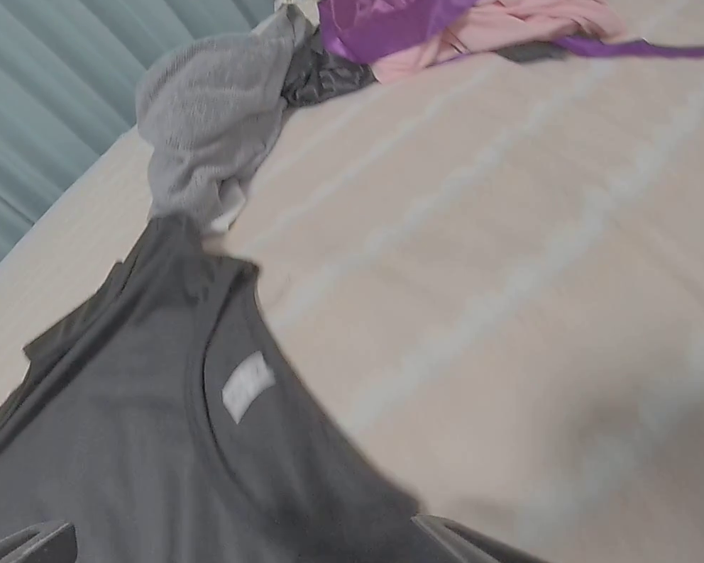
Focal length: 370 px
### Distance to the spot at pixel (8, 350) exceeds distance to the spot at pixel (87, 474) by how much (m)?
0.200

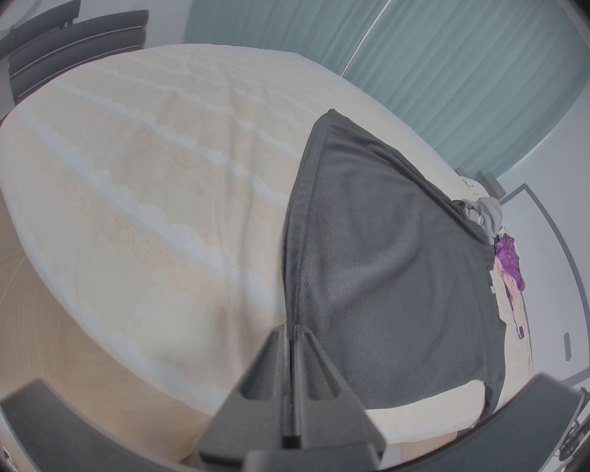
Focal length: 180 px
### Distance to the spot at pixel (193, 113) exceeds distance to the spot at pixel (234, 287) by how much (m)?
0.057

